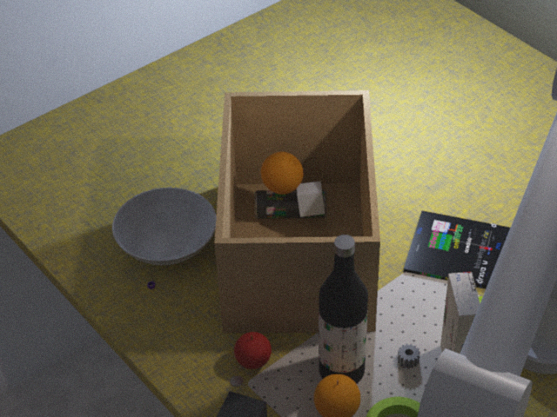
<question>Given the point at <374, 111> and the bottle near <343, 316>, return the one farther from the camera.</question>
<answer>The point at <374, 111> lies farther out.</answer>
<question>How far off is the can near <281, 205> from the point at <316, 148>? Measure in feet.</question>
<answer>It comes to 0.4 feet.</answer>
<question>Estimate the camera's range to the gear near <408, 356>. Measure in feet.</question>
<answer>Its depth is about 6.3 feet.</answer>
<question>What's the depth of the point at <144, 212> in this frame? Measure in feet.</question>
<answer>Around 7.1 feet.</answer>
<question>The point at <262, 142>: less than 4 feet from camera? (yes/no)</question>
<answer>no</answer>
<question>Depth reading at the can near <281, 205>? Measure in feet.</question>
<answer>Somewhere near 7.0 feet.</answer>
